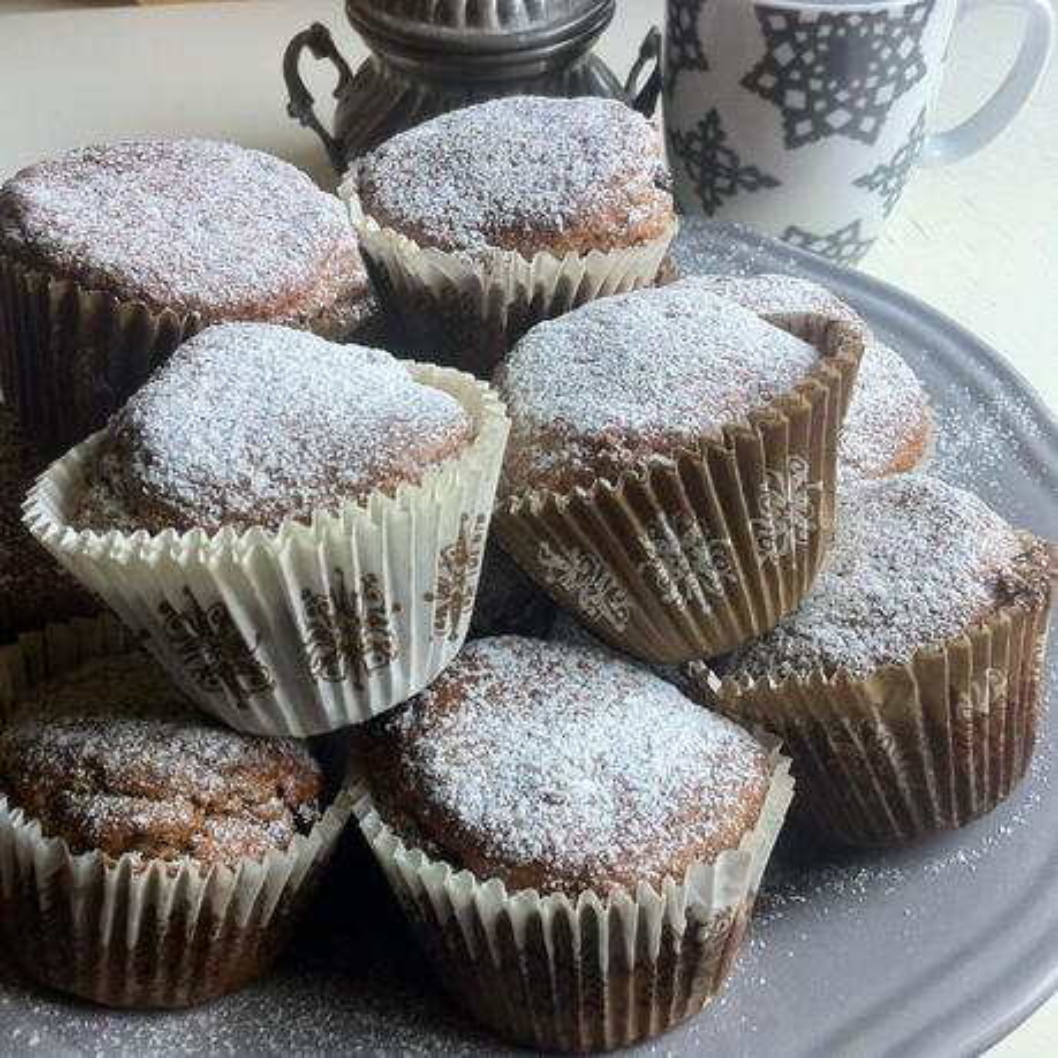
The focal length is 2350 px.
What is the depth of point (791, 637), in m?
0.401
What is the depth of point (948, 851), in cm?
40.2
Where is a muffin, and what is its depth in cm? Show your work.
Position in the image: (284, 522)
Endpoints: (26, 517), (487, 526)
Size in the image = sqrt((487 - 26)**2 + (526 - 517)**2) = 461 px
Physical size ~ 7.3 cm
Distance from the camera = focal length * physical size / size in the image = 2350 * 7.3 / 461 = 37.2 cm
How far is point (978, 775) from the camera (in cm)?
39.8
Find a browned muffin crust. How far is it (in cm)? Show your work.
Position in the image: (563, 771)
Endpoints: (365, 747), (766, 794)
Size in the image = sqrt((766 - 365)**2 + (794 - 747)**2) = 404 px
Physical size ~ 6.4 cm
Distance from the camera = focal length * physical size / size in the image = 2350 * 6.4 / 404 = 37.2 cm
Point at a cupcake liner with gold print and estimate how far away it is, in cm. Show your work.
Position in the image: (298, 586)
Endpoints: (114, 609), (478, 563)
Size in the image = sqrt((478 - 114)**2 + (609 - 563)**2) = 367 px
Physical size ~ 5.8 cm
Distance from the camera = focal length * physical size / size in the image = 2350 * 5.8 / 367 = 37.1 cm
